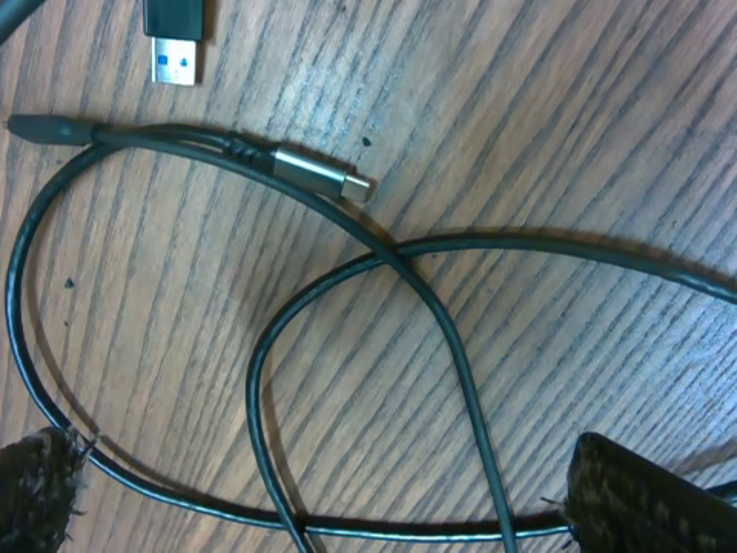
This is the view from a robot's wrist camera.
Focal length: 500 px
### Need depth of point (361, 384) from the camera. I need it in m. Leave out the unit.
0.164

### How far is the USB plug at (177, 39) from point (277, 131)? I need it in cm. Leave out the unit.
3.8

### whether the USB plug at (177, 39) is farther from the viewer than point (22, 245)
No

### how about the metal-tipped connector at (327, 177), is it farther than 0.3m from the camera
No

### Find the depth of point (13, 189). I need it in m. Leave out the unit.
0.162

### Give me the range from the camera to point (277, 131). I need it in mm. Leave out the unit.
144

